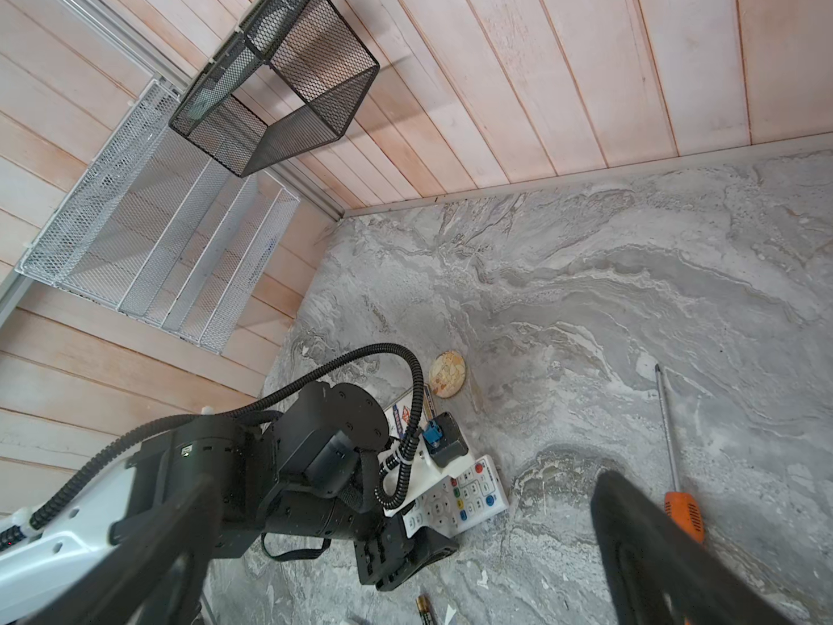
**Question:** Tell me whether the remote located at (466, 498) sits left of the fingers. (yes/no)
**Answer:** No.

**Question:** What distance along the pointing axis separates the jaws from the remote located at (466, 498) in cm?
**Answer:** 19.2 centimetres.

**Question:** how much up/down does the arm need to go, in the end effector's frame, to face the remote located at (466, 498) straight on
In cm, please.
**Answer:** Down 27.8 centimetres.

